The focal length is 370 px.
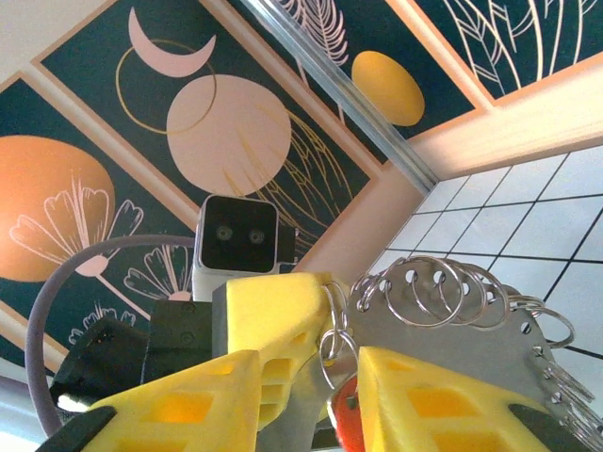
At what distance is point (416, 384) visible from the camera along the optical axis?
2.76 inches

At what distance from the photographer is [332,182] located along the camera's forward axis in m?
0.82

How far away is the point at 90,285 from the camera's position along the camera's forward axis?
684 mm

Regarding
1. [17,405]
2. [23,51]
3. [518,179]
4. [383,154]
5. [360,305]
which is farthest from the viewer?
[383,154]

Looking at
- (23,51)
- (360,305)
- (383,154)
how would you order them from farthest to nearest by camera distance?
(383,154)
(23,51)
(360,305)

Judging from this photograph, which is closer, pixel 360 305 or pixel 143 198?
pixel 360 305

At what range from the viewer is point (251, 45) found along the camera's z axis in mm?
777

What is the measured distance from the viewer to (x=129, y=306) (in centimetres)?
70.0

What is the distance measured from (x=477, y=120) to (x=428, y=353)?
635 millimetres

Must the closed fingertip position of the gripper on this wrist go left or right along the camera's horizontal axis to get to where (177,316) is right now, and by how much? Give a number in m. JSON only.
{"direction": "left", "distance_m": 0.059}

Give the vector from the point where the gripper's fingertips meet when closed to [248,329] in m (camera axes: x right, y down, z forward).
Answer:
(-0.019, -0.003, 0.025)

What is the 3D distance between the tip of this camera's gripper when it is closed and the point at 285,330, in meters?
0.02

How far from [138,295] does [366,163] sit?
0.55 metres

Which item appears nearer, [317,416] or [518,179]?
[317,416]

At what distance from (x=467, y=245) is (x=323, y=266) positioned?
0.32 metres

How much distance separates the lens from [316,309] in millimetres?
114

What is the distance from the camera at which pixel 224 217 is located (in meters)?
0.20

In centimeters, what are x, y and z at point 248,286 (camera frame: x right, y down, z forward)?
(-1.8, 1.9, 12.7)

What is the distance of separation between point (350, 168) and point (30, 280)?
65.9cm

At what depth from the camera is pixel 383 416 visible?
6.5 centimetres

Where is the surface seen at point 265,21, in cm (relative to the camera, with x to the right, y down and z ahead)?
(-7.6, -43.9, 77.7)

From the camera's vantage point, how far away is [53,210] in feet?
2.19

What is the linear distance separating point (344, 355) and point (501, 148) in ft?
2.19

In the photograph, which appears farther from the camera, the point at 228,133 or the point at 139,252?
the point at 228,133

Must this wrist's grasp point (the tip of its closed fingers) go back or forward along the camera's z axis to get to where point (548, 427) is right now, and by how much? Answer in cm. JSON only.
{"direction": "back", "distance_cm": 3.7}

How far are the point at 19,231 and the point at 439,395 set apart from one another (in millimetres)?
785

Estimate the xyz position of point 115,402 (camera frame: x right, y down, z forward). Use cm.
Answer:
(-3.3, 3.1, 6.5)
